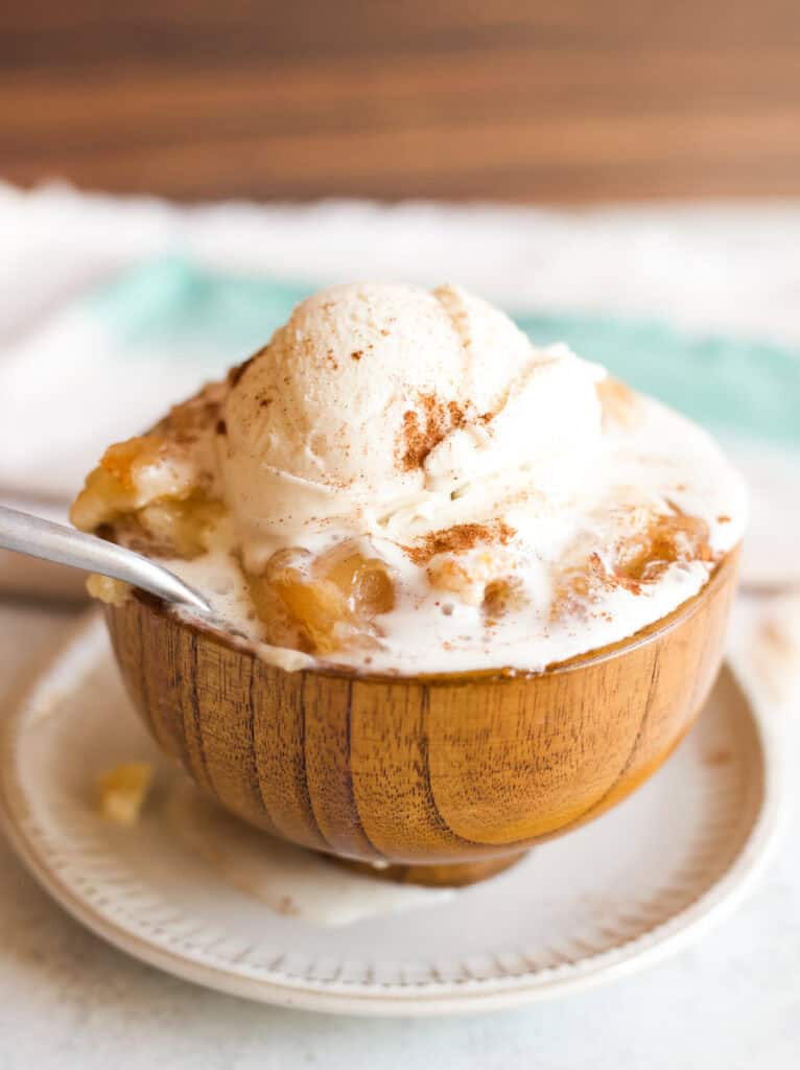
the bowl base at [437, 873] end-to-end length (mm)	37
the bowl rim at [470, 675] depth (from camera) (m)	0.318
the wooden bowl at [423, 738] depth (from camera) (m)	0.323
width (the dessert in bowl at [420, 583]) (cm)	11.6
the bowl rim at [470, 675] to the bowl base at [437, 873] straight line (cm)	6.7
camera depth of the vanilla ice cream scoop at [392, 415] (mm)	347
